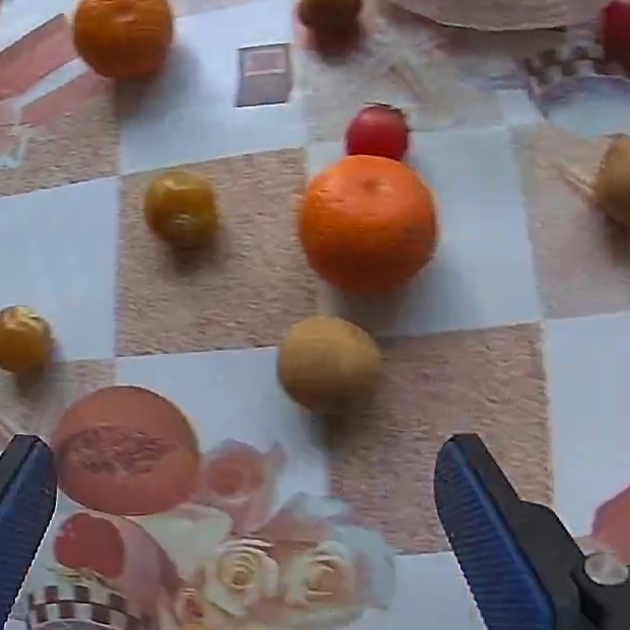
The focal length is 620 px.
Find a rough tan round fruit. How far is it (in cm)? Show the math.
Position in the image: (329, 362)
Opposite edges: (277, 363), (379, 363)
Apparent span = 379 - 277 = 102 px
Real span: about 2.7 cm
Distance = focal length * real span / apparent span = 620 * 2.7 / 102 = 16.4 cm
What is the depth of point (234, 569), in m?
0.17
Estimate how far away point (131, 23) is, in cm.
19.4
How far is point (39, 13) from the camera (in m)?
0.24
